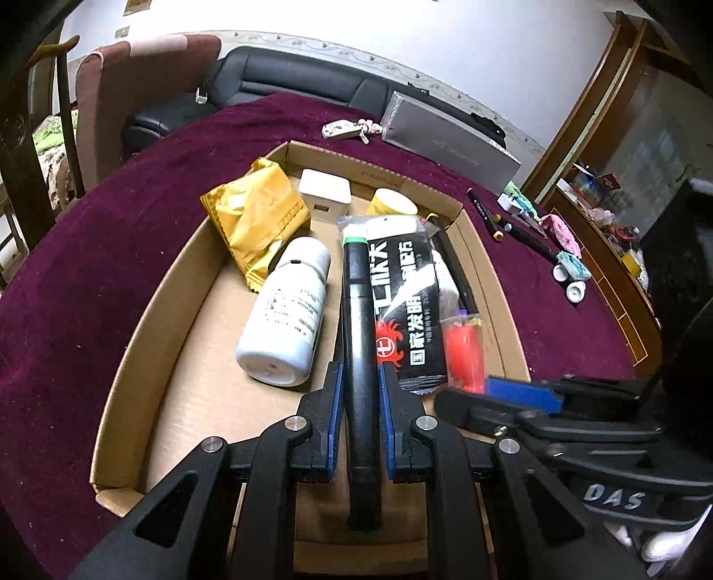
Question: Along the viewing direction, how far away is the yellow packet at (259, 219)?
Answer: It's about 141 mm away.

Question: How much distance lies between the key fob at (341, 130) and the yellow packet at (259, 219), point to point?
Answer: Looks like 325 mm.

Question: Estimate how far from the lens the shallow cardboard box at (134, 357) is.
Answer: Somewhere near 76 mm.

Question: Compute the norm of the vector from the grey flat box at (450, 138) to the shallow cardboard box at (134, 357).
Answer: It's about 543 mm.

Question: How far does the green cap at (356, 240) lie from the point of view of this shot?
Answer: The green cap at (356, 240) sits about 152 mm away.

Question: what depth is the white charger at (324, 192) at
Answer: That's 203 mm.

